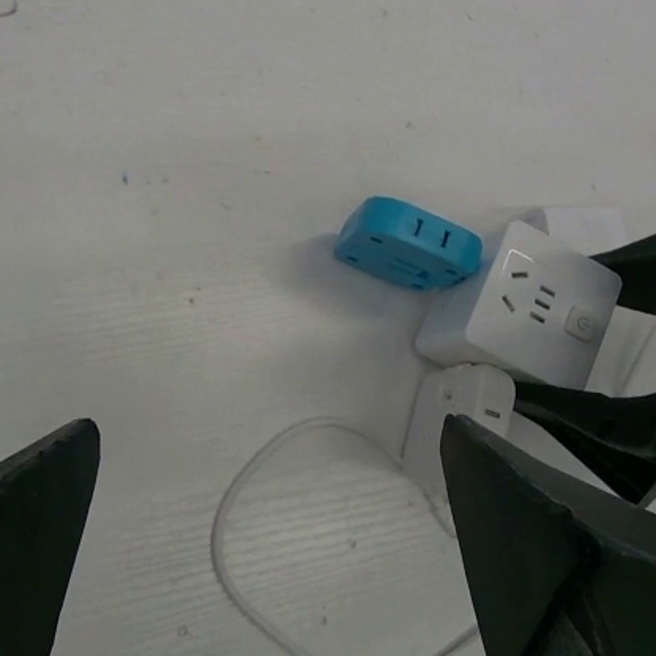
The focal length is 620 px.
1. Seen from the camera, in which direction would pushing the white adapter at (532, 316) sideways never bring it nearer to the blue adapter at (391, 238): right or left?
Right.
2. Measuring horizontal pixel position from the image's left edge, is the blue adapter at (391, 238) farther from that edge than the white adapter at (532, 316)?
No.
